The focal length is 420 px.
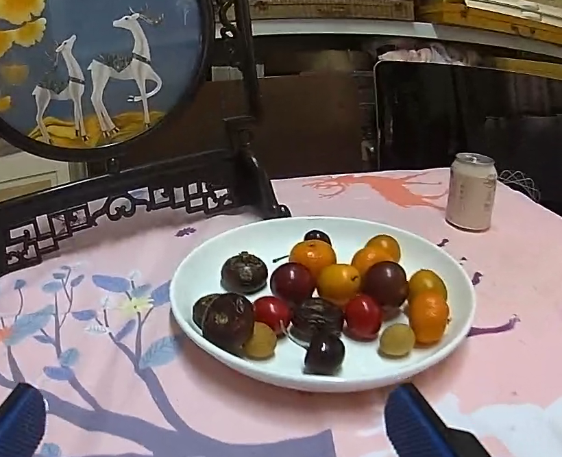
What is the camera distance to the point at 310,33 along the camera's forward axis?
1.18 meters

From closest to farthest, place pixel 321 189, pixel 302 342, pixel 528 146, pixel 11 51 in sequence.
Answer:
pixel 302 342
pixel 11 51
pixel 321 189
pixel 528 146

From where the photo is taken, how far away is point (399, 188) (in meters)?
0.67

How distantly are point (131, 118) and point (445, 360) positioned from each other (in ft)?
1.36

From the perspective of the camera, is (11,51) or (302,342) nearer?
(302,342)

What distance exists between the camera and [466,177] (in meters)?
0.49

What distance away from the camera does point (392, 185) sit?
67.5 cm

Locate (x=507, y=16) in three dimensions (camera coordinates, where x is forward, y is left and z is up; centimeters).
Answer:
(114.1, -78.7, 71.4)

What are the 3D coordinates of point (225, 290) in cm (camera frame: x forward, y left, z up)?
(38.3, 5.0, -5.7)

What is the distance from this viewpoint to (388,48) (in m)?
1.28

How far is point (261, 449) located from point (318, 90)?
1.13 metres

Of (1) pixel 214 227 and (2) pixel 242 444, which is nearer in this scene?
(2) pixel 242 444

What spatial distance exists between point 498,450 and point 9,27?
569 millimetres

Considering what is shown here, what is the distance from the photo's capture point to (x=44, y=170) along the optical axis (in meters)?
1.11

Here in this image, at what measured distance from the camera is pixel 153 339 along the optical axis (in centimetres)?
32.0

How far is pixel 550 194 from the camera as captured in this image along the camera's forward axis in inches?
65.17

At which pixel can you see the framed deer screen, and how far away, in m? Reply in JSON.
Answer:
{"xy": [83, 44], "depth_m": 0.403}

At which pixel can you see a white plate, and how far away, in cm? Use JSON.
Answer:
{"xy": [454, 338], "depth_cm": 26.7}

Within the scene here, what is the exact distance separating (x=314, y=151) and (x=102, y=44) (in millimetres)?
900
